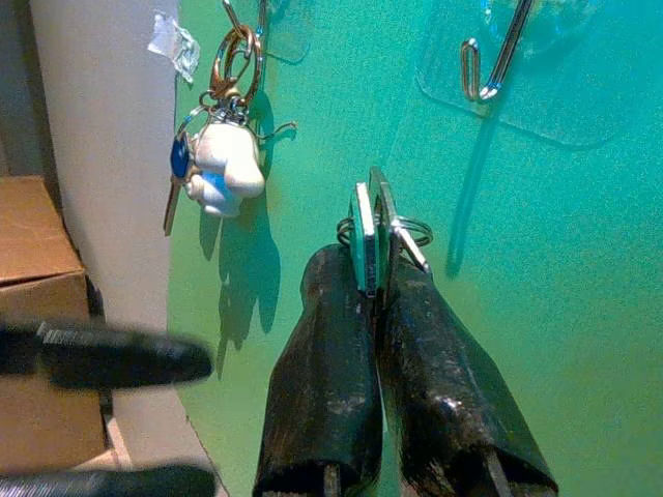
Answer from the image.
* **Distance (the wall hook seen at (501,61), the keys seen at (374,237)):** 5.8 cm
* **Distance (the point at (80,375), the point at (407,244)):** 11.5 cm
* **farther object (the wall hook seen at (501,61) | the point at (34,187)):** the point at (34,187)
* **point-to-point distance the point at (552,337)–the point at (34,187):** 95.1 cm
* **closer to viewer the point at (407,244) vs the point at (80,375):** the point at (407,244)
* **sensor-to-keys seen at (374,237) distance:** 7.8 cm
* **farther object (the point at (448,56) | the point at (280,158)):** the point at (280,158)
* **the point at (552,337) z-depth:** 9.8 cm
